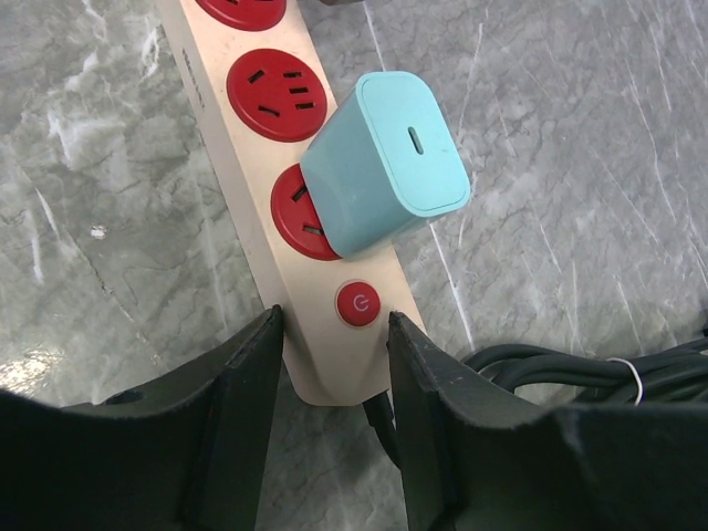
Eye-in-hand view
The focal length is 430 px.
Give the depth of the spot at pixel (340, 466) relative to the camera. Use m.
It's 0.163 m away.
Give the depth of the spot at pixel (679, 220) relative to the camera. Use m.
It's 0.312 m away.
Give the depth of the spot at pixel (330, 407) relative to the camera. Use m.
It's 0.166 m away.
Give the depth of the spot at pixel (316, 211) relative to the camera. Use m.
It's 0.143 m away.
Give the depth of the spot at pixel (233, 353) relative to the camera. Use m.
It's 0.101 m away.
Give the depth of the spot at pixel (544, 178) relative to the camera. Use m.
It's 0.255 m away.
